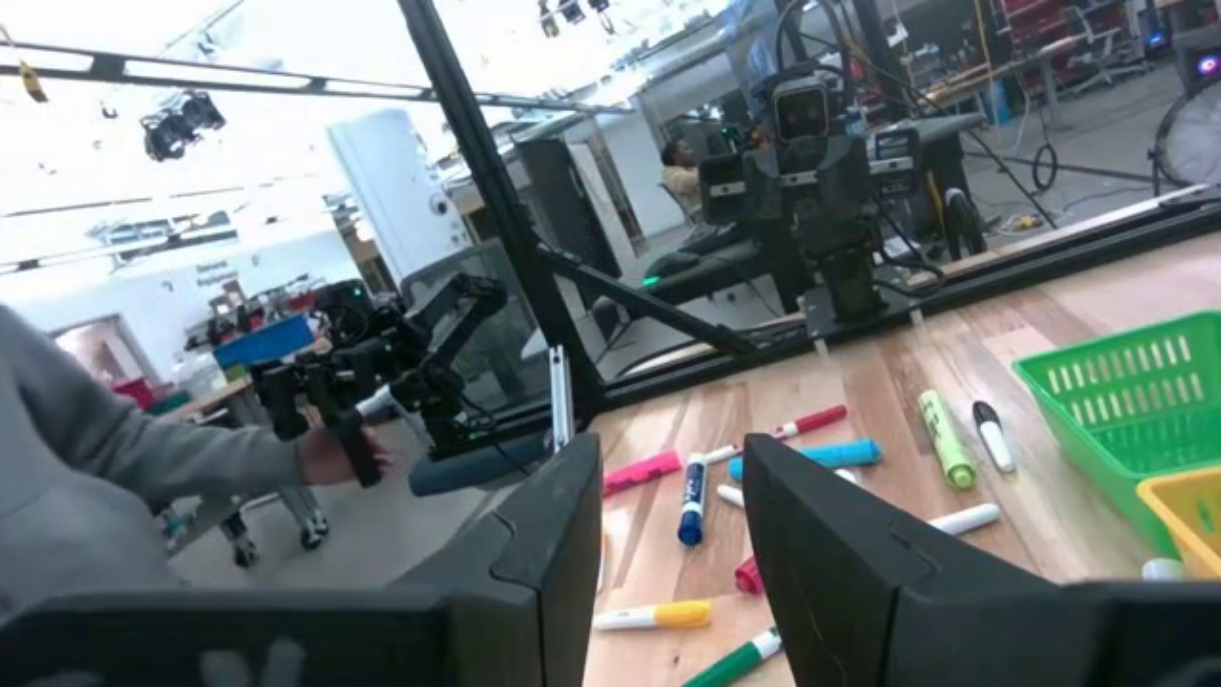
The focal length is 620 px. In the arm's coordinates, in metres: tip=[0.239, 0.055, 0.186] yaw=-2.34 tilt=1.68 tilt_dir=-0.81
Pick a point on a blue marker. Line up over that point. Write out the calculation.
Blue marker: pixel (697, 470)
Where the gripper would land: below the picture
Offset right in the picture ≈ -0.006 m
Offset up in the picture ≈ 0.398 m
Picture right, in the arm's axes = (cos(yaw), sin(yaw)) = (cos(-2.34), sin(-2.34)) = (-0.696, -0.718)
Picture up, in the arm's axes = (-sin(yaw), cos(yaw)) = (0.718, -0.696)
Move = offset right × picture right + offset up × picture up = -0.006 × (-0.696, -0.718) + 0.398 × (0.718, -0.696) = (0.290, -0.273) m
New position = tip + move = (0.239, 0.055) + (0.290, -0.273) = (0.529, -0.218) m
Distance to move = √(0.290² + (-0.273)²) = 0.398 m
Already lined up (within 0.02 m)? 0.398 ≥ 0.02, so no
